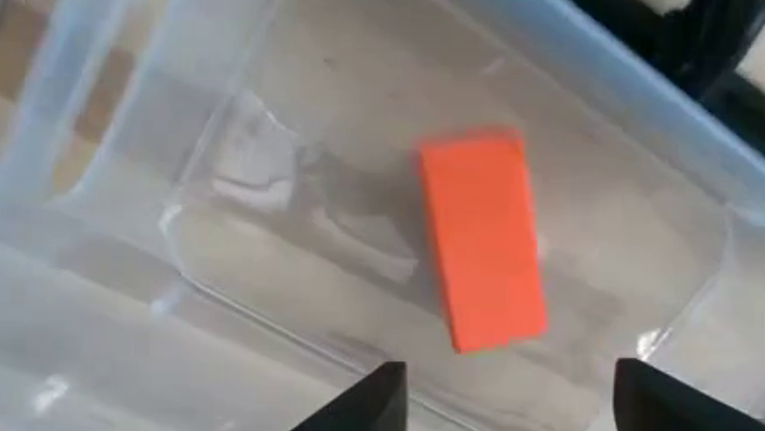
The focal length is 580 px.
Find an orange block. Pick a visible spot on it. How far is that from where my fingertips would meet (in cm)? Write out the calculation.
Where the fingertips would meet: at (520, 382), depth ≈ 10.9 cm
Orange block: at (474, 166), depth ≈ 15.7 cm
Ahead = object depth - fingertip depth = 15.7 - 10.9 = 4.8 cm
Right of the fingertips ≈ -0.8 cm
Down from the fingertips ≈ -5.0 cm
Distance = √(ahead² + right² + down²) = √(4.8² + (-0.8)² + (-5.0)²) = 7.0 cm
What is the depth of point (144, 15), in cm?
16.7
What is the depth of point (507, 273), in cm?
16.3
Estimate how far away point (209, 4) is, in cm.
16.8
